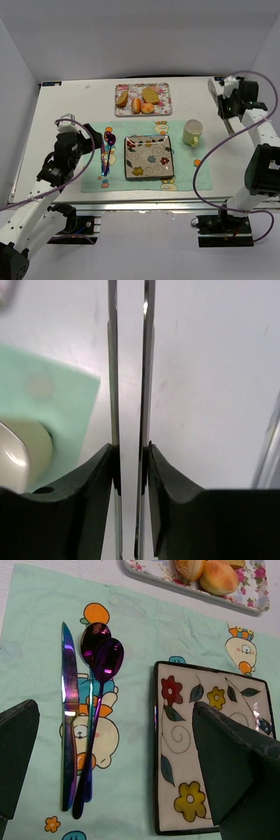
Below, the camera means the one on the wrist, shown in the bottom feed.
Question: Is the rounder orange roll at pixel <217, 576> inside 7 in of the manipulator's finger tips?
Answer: no

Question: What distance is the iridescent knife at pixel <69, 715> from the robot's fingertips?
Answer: The gap is 183 mm.

